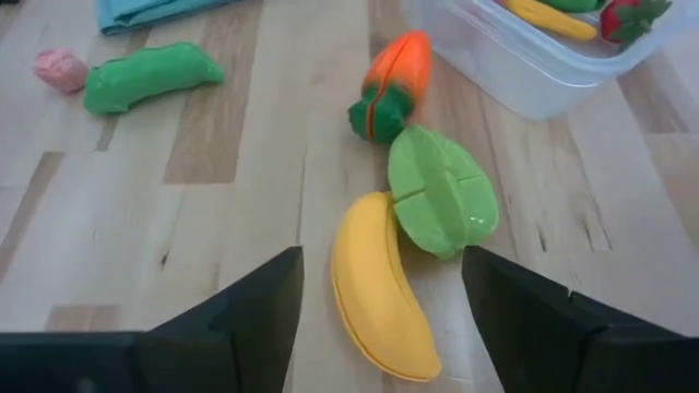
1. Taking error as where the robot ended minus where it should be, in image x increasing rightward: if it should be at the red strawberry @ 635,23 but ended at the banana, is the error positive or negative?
Negative
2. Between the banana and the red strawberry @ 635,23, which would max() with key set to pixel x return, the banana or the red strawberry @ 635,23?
The red strawberry
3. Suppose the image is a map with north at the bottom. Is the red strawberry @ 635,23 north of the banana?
No
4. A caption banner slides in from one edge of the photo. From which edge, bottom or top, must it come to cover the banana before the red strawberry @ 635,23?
Bottom
